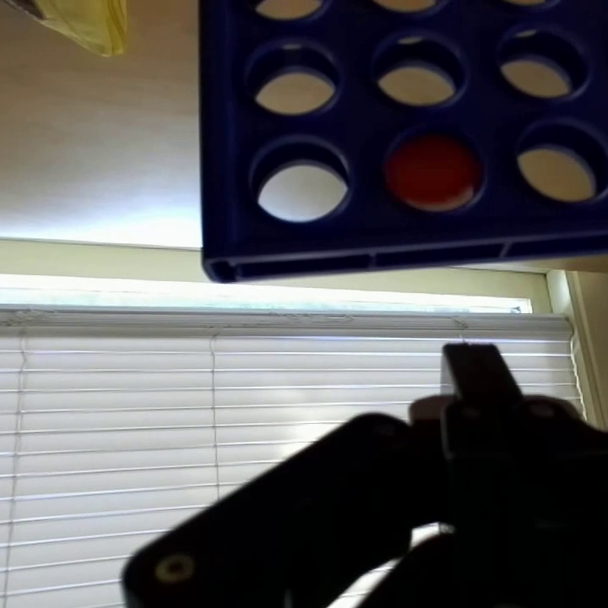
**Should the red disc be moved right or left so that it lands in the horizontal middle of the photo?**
Left

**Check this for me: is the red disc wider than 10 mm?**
Yep

